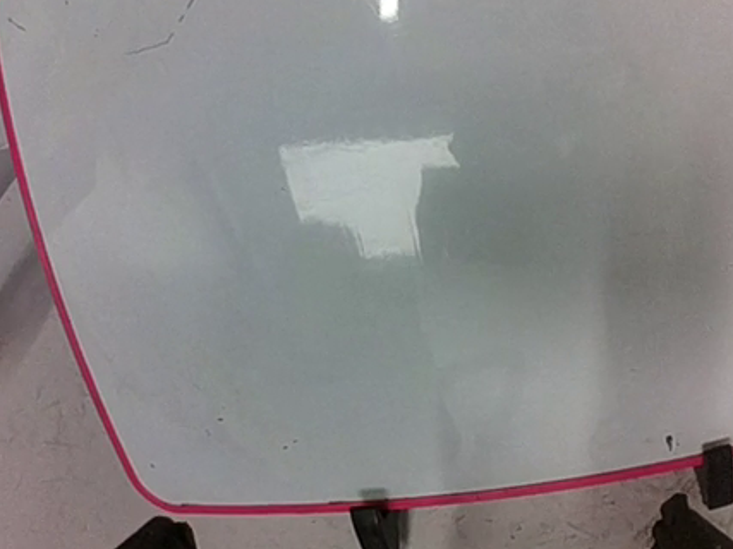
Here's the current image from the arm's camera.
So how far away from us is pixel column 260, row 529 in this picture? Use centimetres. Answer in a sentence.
Pixel column 260, row 529 is at a depth of 30.9 centimetres.

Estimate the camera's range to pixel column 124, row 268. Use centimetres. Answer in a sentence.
Relative to the camera, pixel column 124, row 268 sits at a depth of 25.8 centimetres.

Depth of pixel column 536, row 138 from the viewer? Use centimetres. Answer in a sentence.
Pixel column 536, row 138 lies at roughly 20.1 centimetres from the camera.

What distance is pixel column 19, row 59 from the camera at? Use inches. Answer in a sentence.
In camera coordinates, pixel column 19, row 59 has a depth of 9.5 inches.

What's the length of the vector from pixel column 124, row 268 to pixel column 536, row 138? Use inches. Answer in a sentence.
Going straight from pixel column 124, row 268 to pixel column 536, row 138 covers 7.4 inches.

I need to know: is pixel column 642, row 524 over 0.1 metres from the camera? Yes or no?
yes

